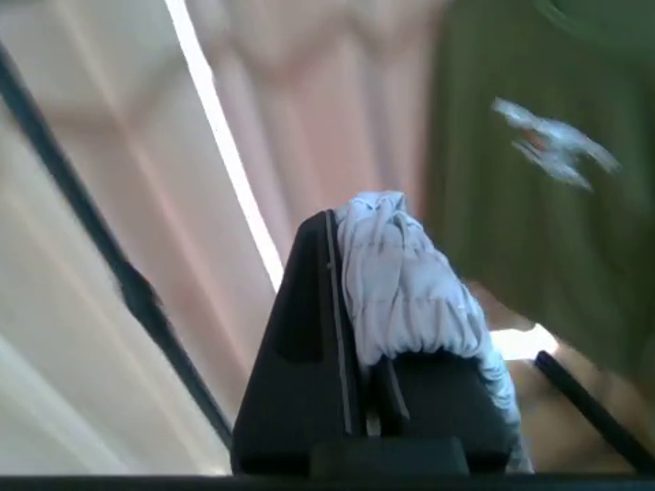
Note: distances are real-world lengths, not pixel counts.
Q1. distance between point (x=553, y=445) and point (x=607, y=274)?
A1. around 26.2 inches

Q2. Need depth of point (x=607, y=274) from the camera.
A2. around 23.9 inches

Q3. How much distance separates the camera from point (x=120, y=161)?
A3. around 22.0 inches

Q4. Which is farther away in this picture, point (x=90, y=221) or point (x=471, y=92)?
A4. point (x=471, y=92)

